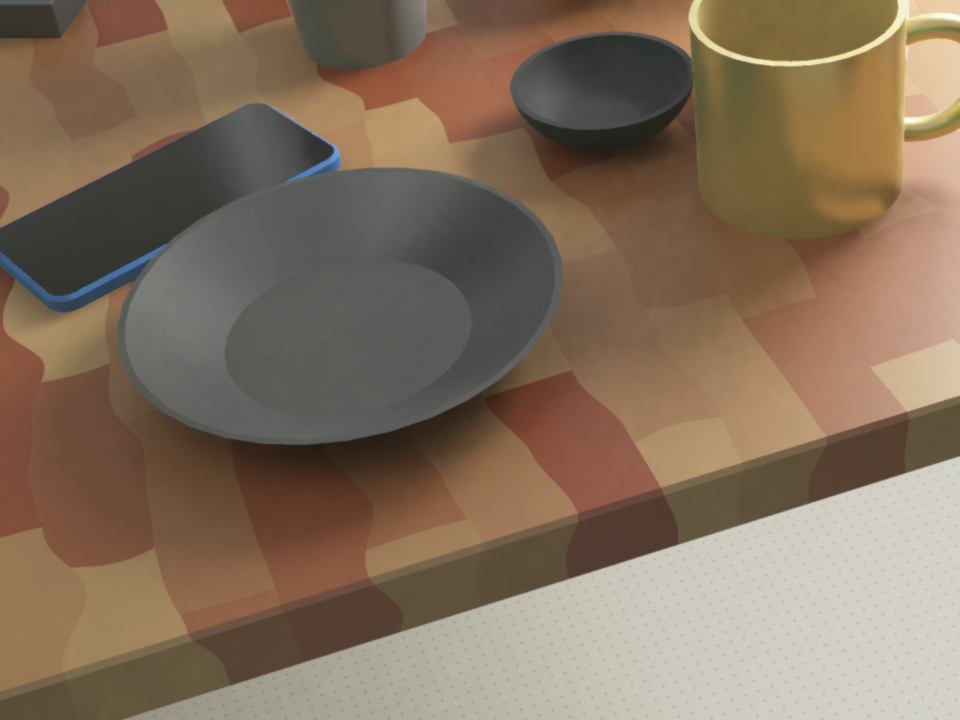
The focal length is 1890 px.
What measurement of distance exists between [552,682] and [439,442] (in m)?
0.852

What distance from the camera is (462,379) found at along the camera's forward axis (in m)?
0.698

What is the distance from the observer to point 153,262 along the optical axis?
759mm

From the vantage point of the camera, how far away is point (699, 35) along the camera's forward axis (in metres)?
0.734

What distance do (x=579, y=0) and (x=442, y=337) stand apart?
270 mm

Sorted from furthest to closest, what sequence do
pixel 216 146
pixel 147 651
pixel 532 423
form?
pixel 216 146 > pixel 532 423 > pixel 147 651

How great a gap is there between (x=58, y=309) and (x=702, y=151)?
27.2cm

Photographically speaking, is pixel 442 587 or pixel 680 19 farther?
pixel 680 19

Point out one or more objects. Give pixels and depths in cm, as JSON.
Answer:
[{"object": "bowl", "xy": [603, 89], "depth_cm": 85.5}, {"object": "plate", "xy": [340, 305], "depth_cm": 75.5}]

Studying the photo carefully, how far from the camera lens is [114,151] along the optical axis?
875mm

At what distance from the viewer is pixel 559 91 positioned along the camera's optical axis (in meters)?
0.852

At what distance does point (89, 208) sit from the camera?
0.825m

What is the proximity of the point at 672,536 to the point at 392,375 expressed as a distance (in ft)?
0.411

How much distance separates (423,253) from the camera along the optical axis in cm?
77.1

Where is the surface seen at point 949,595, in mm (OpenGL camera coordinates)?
(380, -190, -1528)

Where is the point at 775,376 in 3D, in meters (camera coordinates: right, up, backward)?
(0.109, -0.006, -0.695)

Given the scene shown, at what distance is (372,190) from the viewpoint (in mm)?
788

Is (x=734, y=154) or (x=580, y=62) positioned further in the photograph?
(x=580, y=62)
